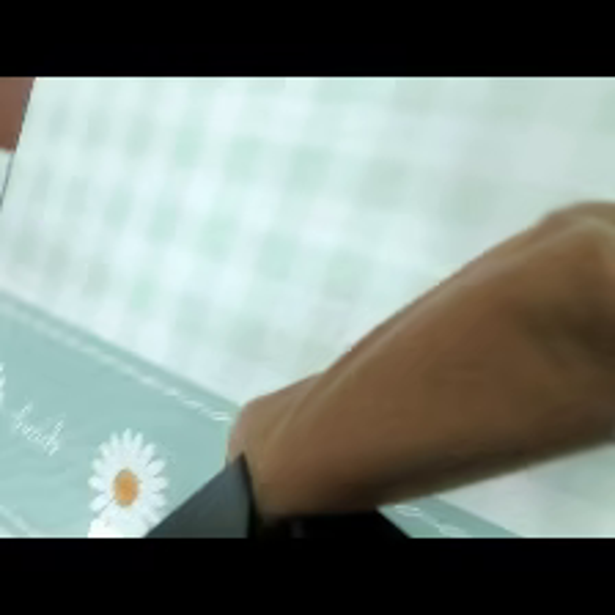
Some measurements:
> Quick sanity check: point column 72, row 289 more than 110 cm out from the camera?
No.
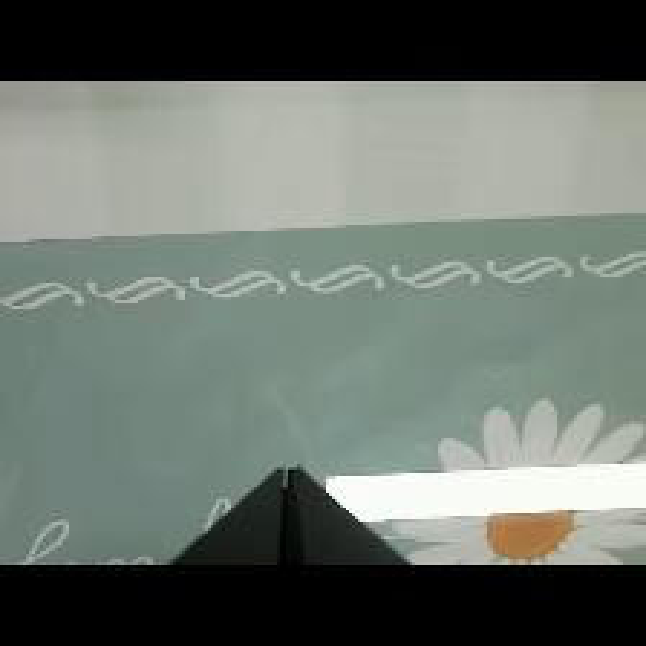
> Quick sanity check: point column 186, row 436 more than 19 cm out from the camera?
Yes.
